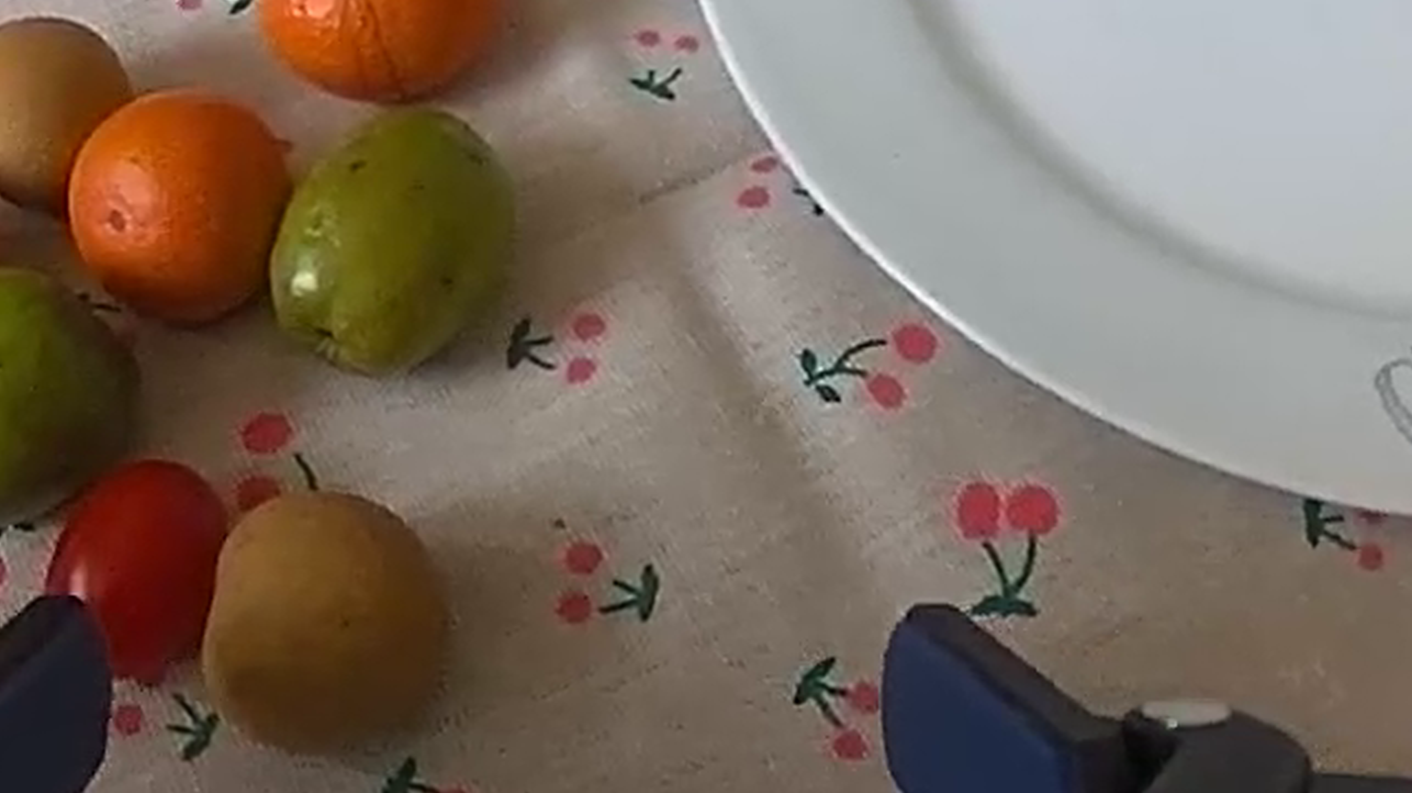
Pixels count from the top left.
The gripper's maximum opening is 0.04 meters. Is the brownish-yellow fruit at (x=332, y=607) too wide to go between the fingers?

no

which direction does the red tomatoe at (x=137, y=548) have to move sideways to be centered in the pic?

right

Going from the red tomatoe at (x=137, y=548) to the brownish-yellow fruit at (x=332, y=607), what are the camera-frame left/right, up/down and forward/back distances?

right by 0.023 meters, down by 0.003 meters, back by 0.014 meters

